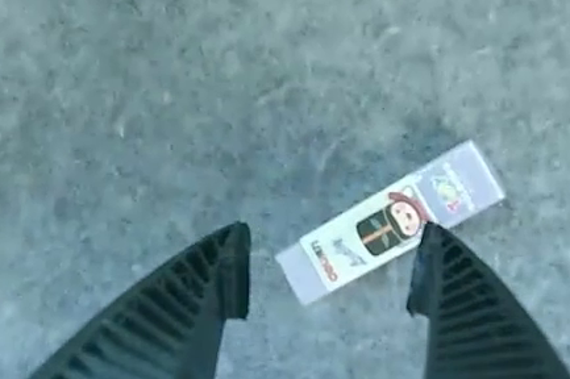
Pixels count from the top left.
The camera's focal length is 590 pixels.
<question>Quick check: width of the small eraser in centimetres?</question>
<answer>1.6 cm</answer>
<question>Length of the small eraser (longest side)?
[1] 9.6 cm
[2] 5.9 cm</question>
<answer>[2] 5.9 cm</answer>
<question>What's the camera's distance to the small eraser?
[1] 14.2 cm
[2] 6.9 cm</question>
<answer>[1] 14.2 cm</answer>
